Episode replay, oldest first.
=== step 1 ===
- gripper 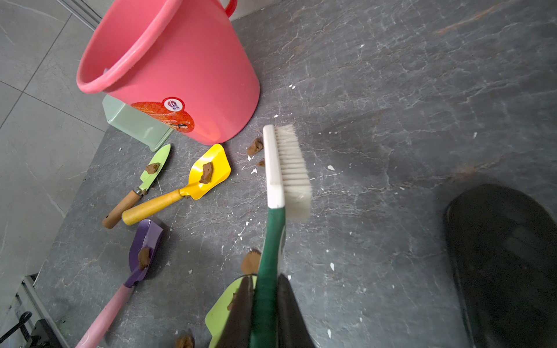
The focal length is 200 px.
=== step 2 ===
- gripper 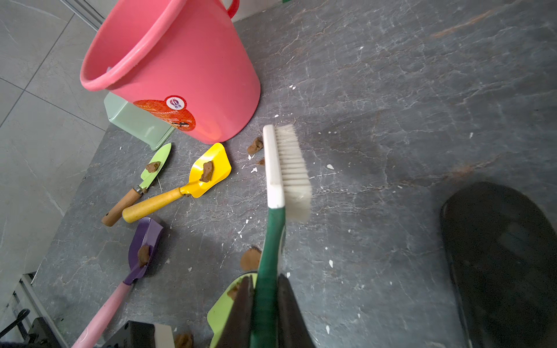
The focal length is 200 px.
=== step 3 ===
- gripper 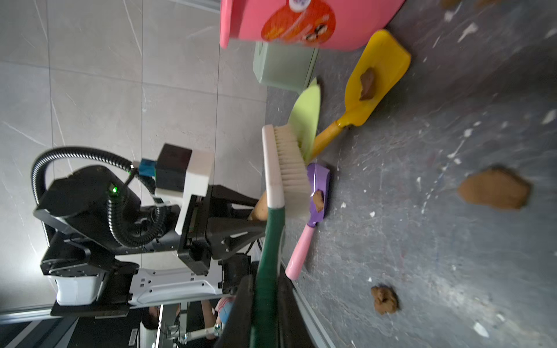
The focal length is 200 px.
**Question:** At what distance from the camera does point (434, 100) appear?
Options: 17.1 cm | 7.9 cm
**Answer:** 17.1 cm

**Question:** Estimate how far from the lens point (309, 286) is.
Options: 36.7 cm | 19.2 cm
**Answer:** 36.7 cm

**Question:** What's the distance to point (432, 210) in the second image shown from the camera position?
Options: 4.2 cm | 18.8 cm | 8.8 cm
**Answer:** 18.8 cm

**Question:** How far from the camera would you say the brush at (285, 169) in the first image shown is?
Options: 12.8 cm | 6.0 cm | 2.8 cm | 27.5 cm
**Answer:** 12.8 cm

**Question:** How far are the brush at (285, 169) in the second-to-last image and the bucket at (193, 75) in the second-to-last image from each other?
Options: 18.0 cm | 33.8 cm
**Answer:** 18.0 cm

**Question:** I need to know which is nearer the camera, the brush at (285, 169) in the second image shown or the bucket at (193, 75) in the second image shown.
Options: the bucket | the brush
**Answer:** the brush

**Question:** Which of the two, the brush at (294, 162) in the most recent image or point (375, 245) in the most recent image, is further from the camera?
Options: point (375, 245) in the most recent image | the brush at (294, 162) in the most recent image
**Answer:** point (375, 245) in the most recent image

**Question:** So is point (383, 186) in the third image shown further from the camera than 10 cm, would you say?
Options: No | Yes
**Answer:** Yes

